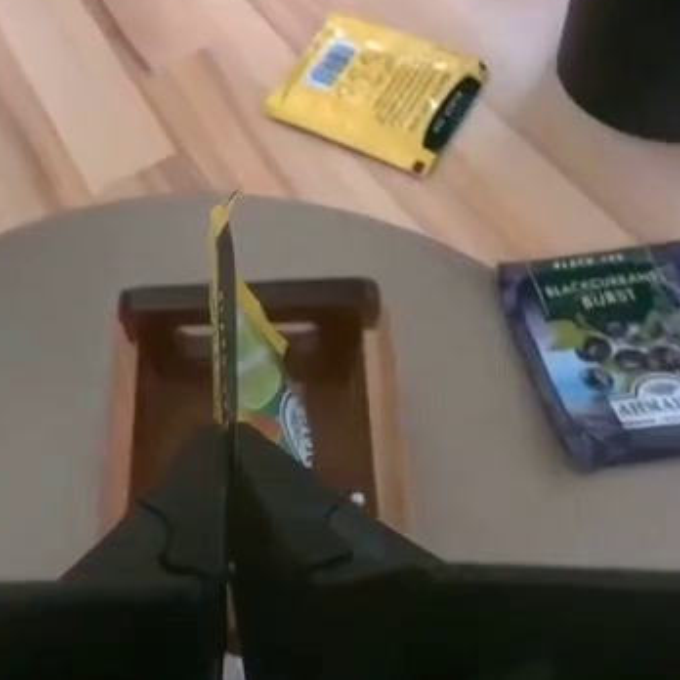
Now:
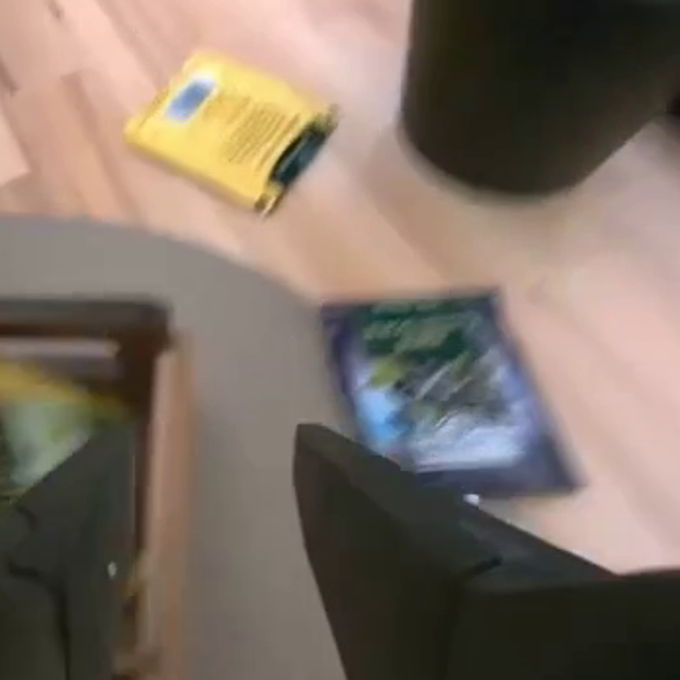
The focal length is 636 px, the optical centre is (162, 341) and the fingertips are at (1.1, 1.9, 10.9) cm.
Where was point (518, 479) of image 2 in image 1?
out of view
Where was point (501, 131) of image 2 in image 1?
out of view
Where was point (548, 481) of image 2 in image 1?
out of view
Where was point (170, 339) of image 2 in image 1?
[378, 313]
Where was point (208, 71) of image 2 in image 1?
[345, 34]
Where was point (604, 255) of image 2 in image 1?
out of view
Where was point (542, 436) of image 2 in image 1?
out of view
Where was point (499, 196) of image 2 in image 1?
[675, 143]
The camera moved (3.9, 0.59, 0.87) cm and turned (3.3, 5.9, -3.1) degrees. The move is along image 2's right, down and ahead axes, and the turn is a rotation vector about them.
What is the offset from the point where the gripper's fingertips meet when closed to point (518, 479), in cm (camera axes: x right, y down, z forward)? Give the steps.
In image 1: out of view, so can't triangulate
Depth by eye ≈ 19.2 cm
Right of the camera ≈ 10.9 cm
Down from the camera ≈ 4.2 cm
From the fingertips = (right, down, depth) − fingertips = (10.9, 4.2, 19.2) − (1.1, 1.9, 10.9) = (9.8, 2.3, 8.3) cm
Would the fingertips close on that exact spot? no
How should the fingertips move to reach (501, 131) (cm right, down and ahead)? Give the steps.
In image 1: out of view, so can't triangulate
Depth by eye ≈ 22.2 cm
Right of the camera ≈ 12.0 cm
Down from the camera ≈ -7.4 cm
From the fingertips = (right, down, depth) − fingertips = (12.0, -7.4, 22.2) − (1.1, 1.9, 10.9) = (10.9, -9.3, 11.3) cm
Would the fingertips close on that exact spot? no
